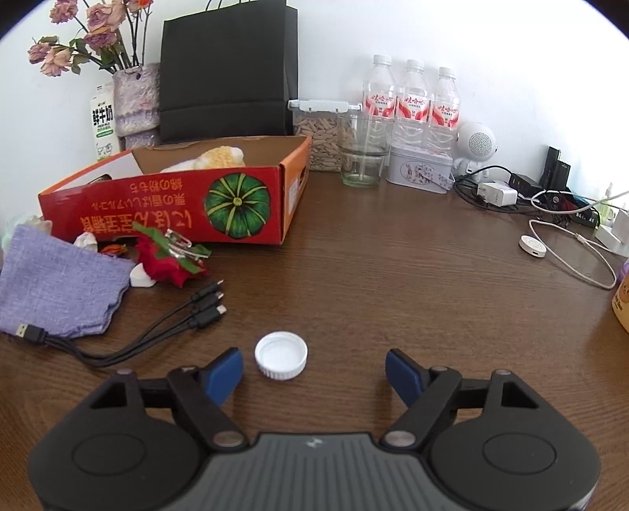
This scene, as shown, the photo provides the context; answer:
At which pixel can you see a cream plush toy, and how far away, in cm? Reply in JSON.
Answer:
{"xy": [220, 157], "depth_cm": 27.4}

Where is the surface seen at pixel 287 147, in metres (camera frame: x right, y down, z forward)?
(-0.043, -0.205, 0.406)

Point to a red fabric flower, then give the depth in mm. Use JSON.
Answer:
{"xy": [165, 263], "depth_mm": 200}

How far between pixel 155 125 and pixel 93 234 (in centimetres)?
33.6

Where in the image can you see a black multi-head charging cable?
[157,326]

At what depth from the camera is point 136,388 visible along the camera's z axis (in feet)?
0.235

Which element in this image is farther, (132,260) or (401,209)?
(401,209)

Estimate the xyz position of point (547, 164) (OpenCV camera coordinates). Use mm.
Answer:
(517, -267, 460)

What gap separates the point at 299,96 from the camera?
0.495m

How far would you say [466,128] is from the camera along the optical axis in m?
0.438

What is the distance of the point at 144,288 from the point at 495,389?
250 millimetres

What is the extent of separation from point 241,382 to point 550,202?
2.114 ft

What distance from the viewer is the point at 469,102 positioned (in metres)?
0.441

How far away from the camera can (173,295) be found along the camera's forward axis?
21.4 cm

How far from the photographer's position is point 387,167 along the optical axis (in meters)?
0.462

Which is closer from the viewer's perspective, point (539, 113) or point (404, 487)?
point (404, 487)

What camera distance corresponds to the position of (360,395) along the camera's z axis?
15.4 cm

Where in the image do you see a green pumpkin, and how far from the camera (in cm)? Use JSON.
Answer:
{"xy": [238, 206], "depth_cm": 23.4}

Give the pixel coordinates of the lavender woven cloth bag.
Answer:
[59, 283]

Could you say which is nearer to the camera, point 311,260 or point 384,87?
point 311,260

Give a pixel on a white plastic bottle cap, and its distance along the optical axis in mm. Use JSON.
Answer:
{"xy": [281, 355], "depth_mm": 165}

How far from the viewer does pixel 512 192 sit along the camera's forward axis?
0.408 m

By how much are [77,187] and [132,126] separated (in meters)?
0.318
